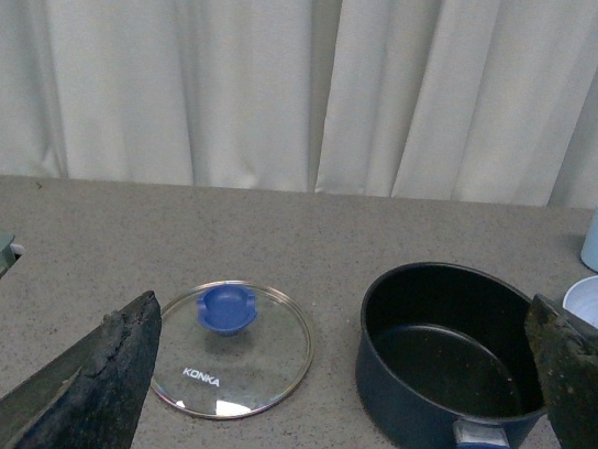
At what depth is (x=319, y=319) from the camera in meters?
0.48

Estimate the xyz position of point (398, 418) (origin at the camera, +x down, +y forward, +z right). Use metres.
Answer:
(0.152, 0.340, 0.078)

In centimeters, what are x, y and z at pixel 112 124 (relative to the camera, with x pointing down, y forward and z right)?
(-15.0, 65.9, -28.0)

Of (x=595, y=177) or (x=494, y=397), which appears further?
(x=595, y=177)

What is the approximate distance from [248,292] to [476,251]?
34.6 cm

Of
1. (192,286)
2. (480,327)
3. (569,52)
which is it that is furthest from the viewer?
(569,52)

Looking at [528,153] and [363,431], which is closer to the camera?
[363,431]

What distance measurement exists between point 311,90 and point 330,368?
38.7 cm

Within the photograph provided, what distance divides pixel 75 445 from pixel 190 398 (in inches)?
13.64

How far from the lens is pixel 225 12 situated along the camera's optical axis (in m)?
0.57

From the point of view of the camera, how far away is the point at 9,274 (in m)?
0.51

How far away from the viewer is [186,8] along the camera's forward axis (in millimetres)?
578

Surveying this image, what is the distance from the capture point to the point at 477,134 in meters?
0.67

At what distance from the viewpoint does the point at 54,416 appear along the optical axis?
0.207 feet

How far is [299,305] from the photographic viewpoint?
49.7cm

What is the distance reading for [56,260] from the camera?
539mm

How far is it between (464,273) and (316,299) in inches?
6.60

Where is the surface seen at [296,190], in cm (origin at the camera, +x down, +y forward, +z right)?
(-5.4, 71.4, -0.4)

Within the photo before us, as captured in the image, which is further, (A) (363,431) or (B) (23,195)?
(B) (23,195)

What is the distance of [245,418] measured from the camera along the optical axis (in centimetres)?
37.6

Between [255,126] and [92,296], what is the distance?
1.063ft

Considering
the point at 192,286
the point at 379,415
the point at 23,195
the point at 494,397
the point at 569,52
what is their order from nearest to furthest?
the point at 379,415, the point at 494,397, the point at 192,286, the point at 569,52, the point at 23,195

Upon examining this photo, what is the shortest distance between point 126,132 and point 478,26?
0.52 metres
